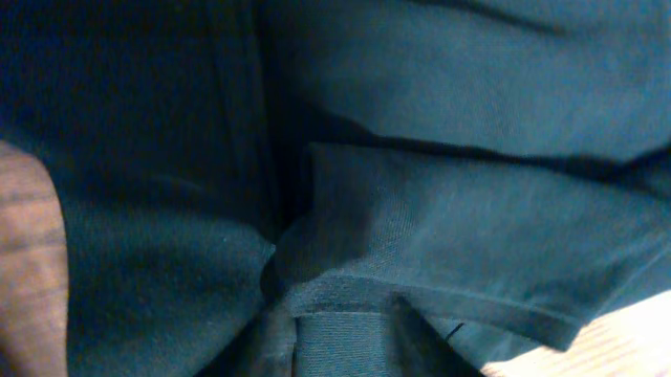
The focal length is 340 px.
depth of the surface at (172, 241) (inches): 4.5
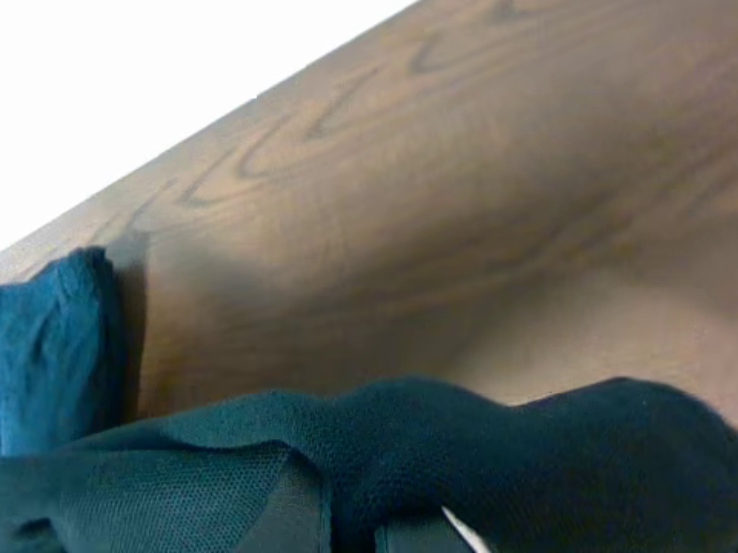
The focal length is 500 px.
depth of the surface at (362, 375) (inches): 17.6
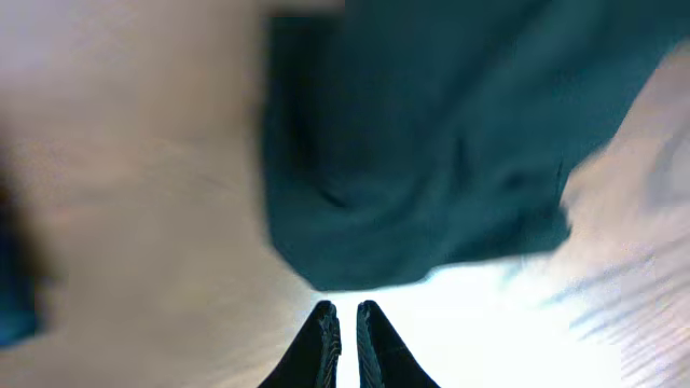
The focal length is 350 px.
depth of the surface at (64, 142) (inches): 11.0
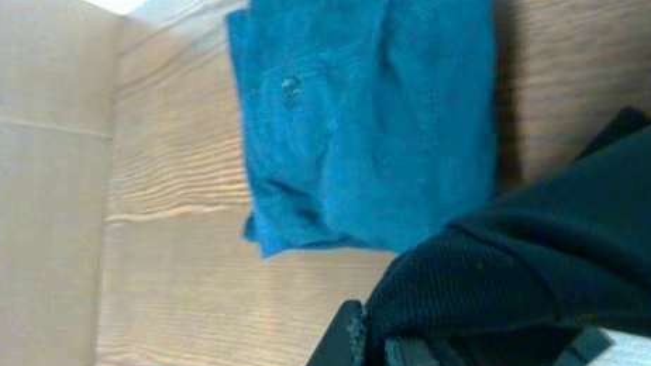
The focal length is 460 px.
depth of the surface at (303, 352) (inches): 17.4
